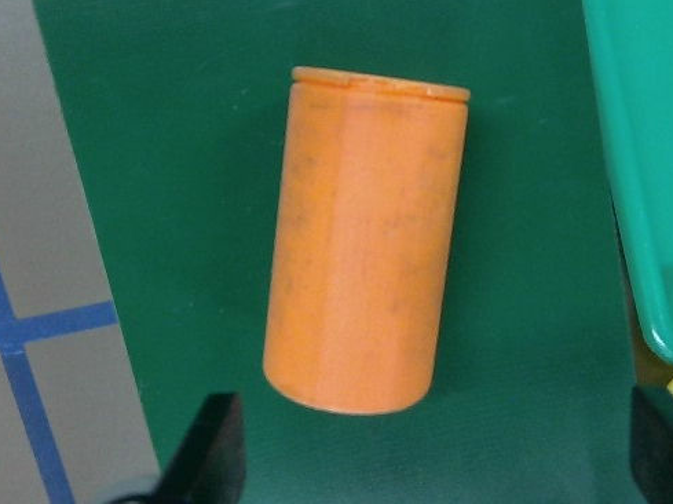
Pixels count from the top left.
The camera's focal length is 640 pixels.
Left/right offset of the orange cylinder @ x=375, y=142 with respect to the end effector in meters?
left by 0.014 meters
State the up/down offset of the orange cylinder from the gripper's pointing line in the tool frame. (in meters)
up by 0.066 meters
